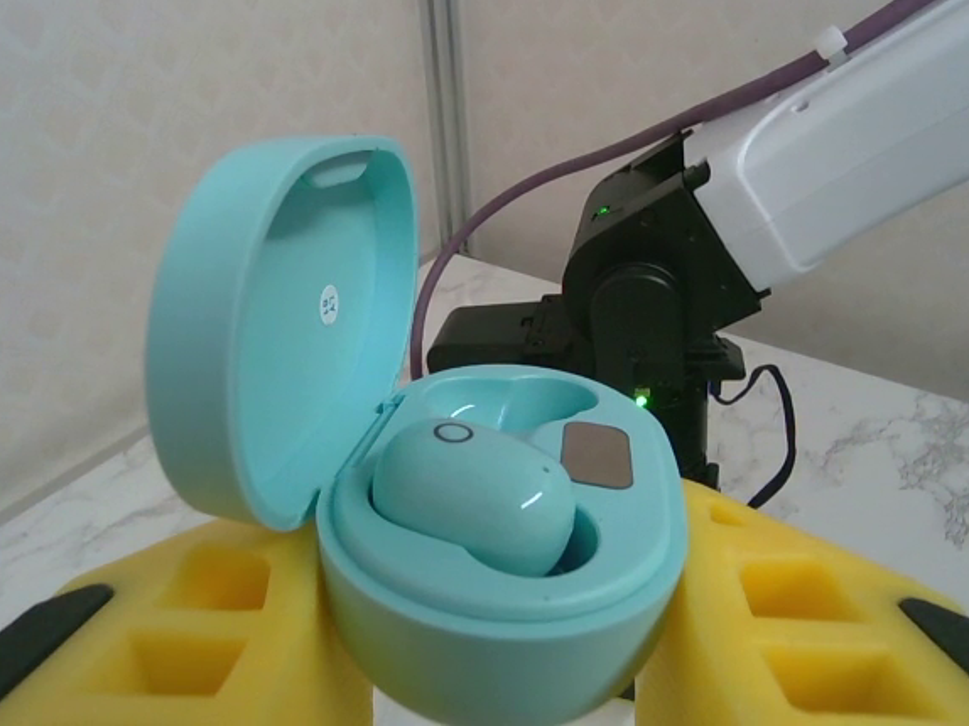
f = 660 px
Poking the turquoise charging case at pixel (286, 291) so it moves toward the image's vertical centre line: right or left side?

Left.

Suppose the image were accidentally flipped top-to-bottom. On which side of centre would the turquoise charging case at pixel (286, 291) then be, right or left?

Left.

